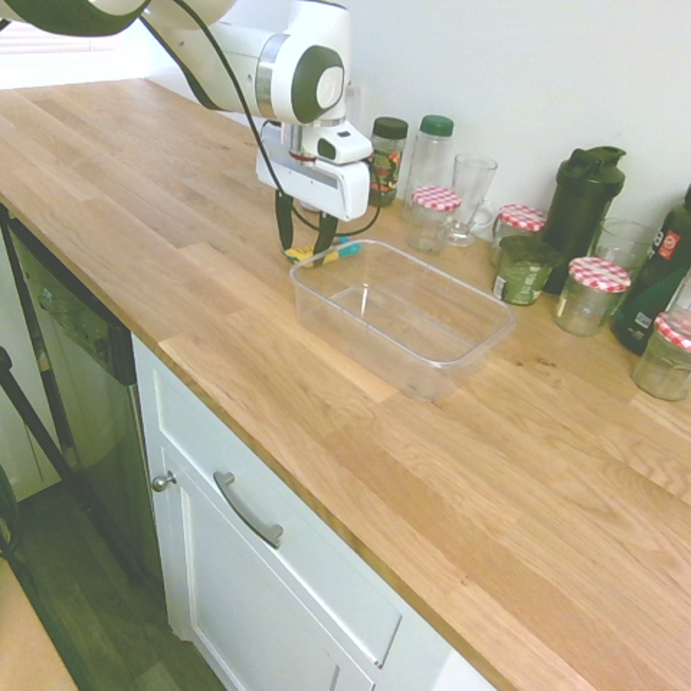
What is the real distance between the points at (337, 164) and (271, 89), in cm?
13.6
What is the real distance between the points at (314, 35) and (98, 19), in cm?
40.4
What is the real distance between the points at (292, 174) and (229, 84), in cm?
18.6
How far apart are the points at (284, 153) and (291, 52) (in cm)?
20.0
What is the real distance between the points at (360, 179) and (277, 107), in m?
0.157
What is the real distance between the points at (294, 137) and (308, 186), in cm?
7.4
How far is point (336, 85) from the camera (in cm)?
66.5
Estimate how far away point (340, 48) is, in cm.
68.3
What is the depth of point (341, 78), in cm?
67.3
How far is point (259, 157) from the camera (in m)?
0.851
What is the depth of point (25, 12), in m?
0.291
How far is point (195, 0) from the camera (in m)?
0.435
